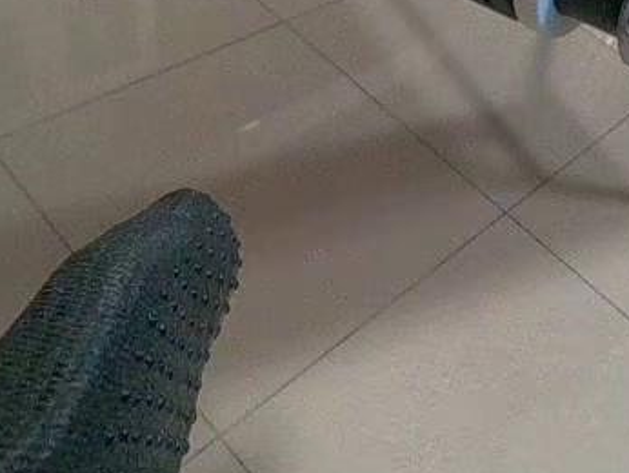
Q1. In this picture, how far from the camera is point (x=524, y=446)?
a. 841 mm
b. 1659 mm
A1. a. 841 mm

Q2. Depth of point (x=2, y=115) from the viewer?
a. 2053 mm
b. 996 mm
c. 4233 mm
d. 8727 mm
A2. b. 996 mm

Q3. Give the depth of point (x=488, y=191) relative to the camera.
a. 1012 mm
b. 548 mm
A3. a. 1012 mm

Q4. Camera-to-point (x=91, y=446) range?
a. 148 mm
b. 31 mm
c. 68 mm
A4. c. 68 mm

